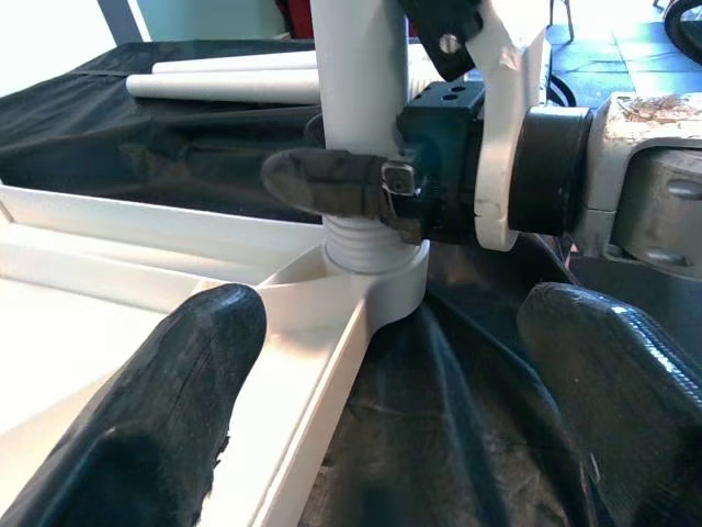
please estimate depth for the spot at pixel (140, 320)
I need it in millimeters. Reply in plain English.
Answer:
Its depth is about 246 mm.
How do the spot at pixel (155, 164) and the spot at pixel (323, 391) compare, which is closer to the camera? Reply in plain English.
Answer:
The spot at pixel (323, 391) sits closer.
What distance is there between the spot at pixel (244, 335) and the spot at pixel (140, 320), in millimeters? Reply in plain English.
Answer:
Somewhere around 186 mm.
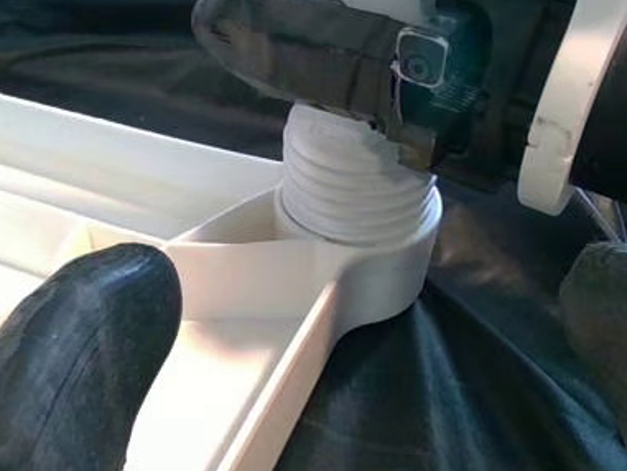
please estimate depth for the spot at pixel (306, 279)
I need it in millimeters. Reply in plain English.
Answer:
Its depth is about 212 mm.
How do the spot at pixel (374, 76) and the spot at pixel (339, 158) compare, which is closer to the camera? Reply in plain English.
Answer:
The spot at pixel (374, 76) sits closer.
What distance is there between the spot at pixel (379, 328) and the spot at pixel (213, 237), in millimeters? Reply in plain English.
Answer:
Somewhere around 63 mm.
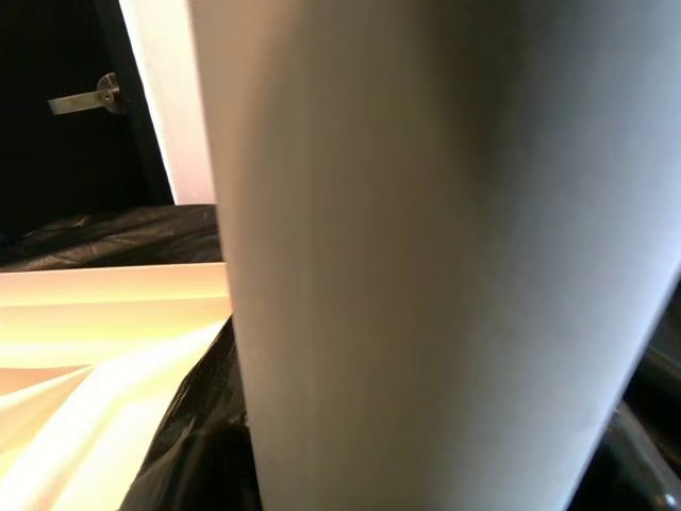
please estimate depth for the spot at pixel (535, 219)
I need it in millimeters. Reply in plain English.
Answer:
Its depth is about 49 mm.
What distance is there between the spot at pixel (535, 219) and the spot at pixel (294, 83), in millimeters? Reply in plain English.
Answer:
Somewhere around 32 mm.
